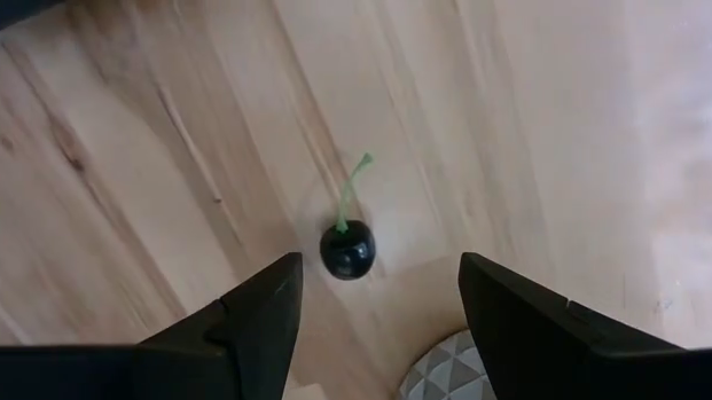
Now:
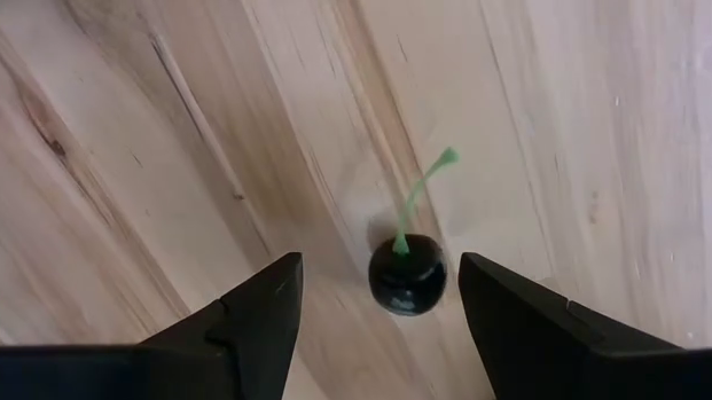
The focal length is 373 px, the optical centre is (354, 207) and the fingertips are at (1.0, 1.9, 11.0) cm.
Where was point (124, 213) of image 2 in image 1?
[127, 217]
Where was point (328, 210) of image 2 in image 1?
[283, 207]
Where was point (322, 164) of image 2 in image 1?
[278, 173]
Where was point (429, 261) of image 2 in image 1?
[362, 238]
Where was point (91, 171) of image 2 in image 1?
[102, 183]
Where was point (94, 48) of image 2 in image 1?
[115, 96]
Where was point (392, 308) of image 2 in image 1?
[336, 275]
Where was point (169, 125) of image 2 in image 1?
[166, 149]
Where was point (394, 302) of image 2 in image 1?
[338, 269]
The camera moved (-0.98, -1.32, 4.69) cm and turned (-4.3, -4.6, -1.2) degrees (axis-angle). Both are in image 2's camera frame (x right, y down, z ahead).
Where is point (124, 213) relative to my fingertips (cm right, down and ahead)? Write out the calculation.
In image 1: (127, 217)
Lens distortion: small
Without the rotation = (127, 217) rotated by (4.3, 4.6, 1.2) degrees = (166, 185)
Parallax in x = 166 - 124 = 42 px
Pixels from centre = 166 - 354 = -188 px
Depth = (focal length × move right - pixels from centre × move ahead) / parallax = (373 × (-0.98) - (-188) × 4.69) / 42 = (-365.54 - (-881.72)) / 42 = 516.18 / 42 = 12.3 cm
Right of the camera = (x - centre x) × depth / focal length = (124 - 354) × 12.3 / 373 = -7.6 cm
Down from the camera = (y - centre y) × depth / focal length = (213 - 207) × 12.3 / 373 = 0.2 cm
Offset = (right, down, depth) - fingertips = (-7.6, 0.2, 12.3) - (1.0, 1.9, 11.0) = (-8.6, -1.7, 1.3) cm
Is that point where the fingertips would close? no
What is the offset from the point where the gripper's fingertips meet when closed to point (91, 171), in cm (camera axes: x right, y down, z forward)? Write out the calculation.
In image 1: (102, 183)
Lens distortion: small
Without the rotation = (102, 183) rotated by (4.3, 4.6, 1.2) degrees = (143, 152)
Parallax in x = 143 - 91 = 52 px
Pixels from centre = 143 - 354 = -211 px
Depth = (focal length × move right - pixels from centre × move ahead) / parallax = (373 × (-0.98) - (-211) × 4.69) / 52 = (-365.54 - (-989.59)) / 52 = 624.05 / 52 = 12.0 cm
Right of the camera = (x - centre x) × depth / focal length = (91 - 354) × 12.0 / 373 = -8.5 cm
Down from the camera = (y - centre y) × depth / focal length = (171 - 207) × 12.0 / 373 = -1.2 cm
Offset = (right, down, depth) - fingertips = (-8.5, -1.2, 12.0) - (1.0, 1.9, 11.0) = (-9.5, -3.1, 1.0) cm
Is that point where the fingertips would close? no
